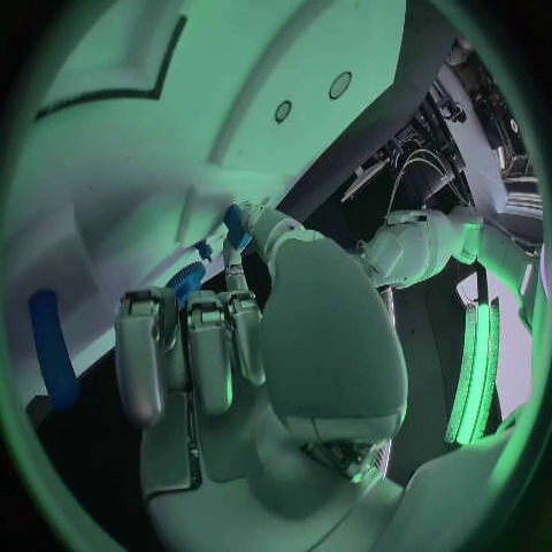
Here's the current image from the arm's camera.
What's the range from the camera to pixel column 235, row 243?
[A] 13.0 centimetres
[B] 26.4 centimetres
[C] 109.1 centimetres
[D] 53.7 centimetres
A
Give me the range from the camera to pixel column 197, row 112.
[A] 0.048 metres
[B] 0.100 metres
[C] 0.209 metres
A
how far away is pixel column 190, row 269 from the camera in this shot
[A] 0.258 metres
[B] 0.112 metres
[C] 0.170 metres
C
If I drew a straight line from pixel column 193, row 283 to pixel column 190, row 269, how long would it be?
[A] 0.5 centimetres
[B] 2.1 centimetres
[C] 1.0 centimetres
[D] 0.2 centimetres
B
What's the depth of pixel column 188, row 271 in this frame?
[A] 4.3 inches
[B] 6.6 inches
B
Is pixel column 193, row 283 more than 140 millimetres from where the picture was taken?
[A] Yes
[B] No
A
